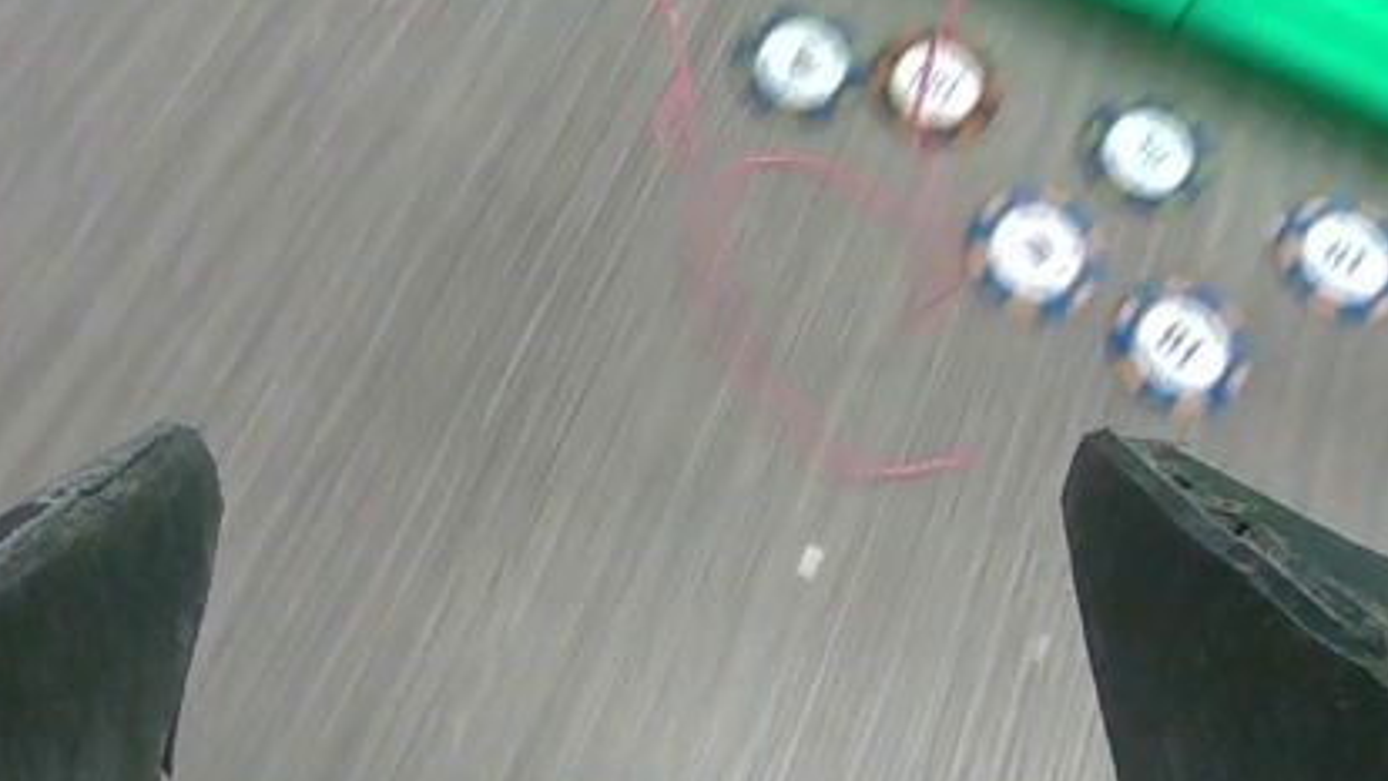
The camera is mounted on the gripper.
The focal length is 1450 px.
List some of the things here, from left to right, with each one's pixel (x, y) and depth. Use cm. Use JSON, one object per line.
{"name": "poker chip", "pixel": [799, 65], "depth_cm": 43.9}
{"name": "poker chip", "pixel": [933, 85], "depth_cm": 44.3}
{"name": "poker chip", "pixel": [1037, 256], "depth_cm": 42.1}
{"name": "poker chip", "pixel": [1144, 152], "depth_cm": 44.3}
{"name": "poker chip", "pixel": [1178, 346], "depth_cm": 41.3}

